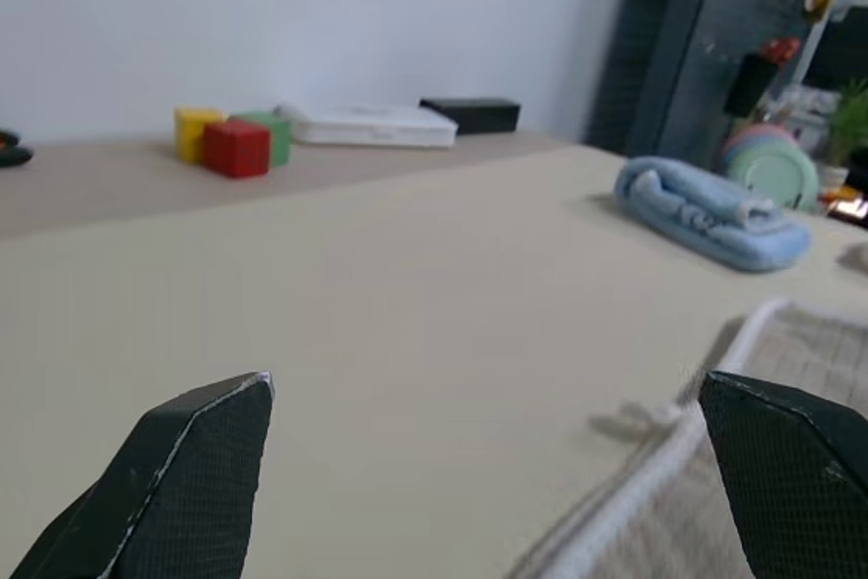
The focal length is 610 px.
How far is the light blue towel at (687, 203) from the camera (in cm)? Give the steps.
Actual size ≈ 17.7 cm
Opposite edges: (623, 171), (797, 258)
Size in the image = sqrt((797 - 623)^2 + (258 - 171)^2) = 195 px
Distance = focal length * actual size / size in the image = 610 * 17.7 / 195 = 55.4 cm
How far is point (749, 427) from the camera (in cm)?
8.7
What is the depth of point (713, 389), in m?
0.098
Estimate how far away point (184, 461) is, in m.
0.070
